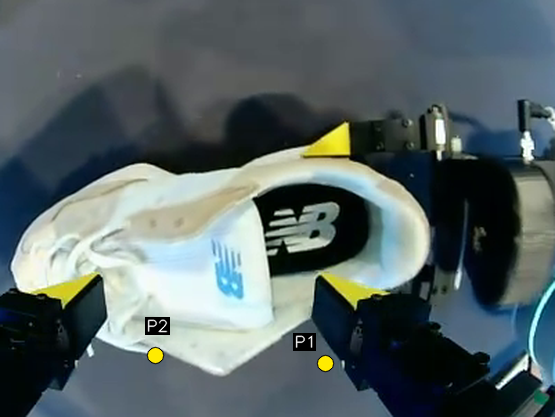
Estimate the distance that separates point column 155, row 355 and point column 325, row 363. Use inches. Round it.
7 inches

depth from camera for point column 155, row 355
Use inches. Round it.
10 inches

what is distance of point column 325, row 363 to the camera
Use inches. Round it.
11 inches

